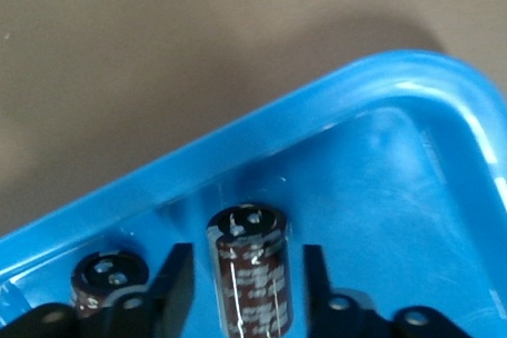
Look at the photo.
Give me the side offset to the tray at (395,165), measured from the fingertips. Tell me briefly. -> I'd say 5.7 centimetres to the right.
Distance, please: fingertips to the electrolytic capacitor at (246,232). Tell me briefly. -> Around 2.8 centimetres to the electrolytic capacitor at (246,232).
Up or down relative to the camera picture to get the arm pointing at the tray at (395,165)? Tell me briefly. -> Nudge it up.
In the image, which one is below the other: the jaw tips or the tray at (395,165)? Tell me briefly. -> In the image, the jaw tips are below the tray at (395,165).
